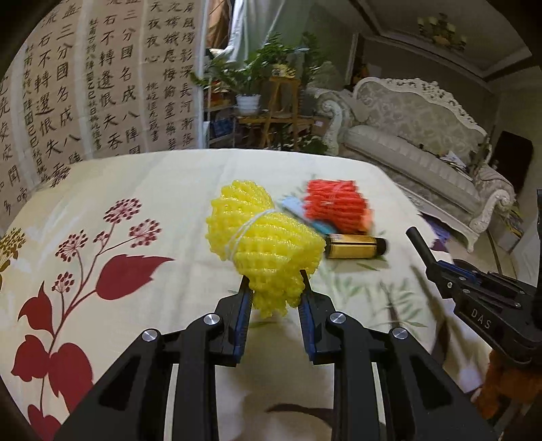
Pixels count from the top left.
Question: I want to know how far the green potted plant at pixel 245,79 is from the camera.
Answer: 107.7 centimeters.

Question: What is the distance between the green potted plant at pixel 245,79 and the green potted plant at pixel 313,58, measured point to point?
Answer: 49.8 centimeters.

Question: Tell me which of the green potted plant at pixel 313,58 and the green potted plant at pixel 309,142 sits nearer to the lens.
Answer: The green potted plant at pixel 313,58.

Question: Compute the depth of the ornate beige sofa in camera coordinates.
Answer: 156.6 centimeters.

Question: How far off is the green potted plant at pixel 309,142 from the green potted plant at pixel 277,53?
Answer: 75.9 centimeters.

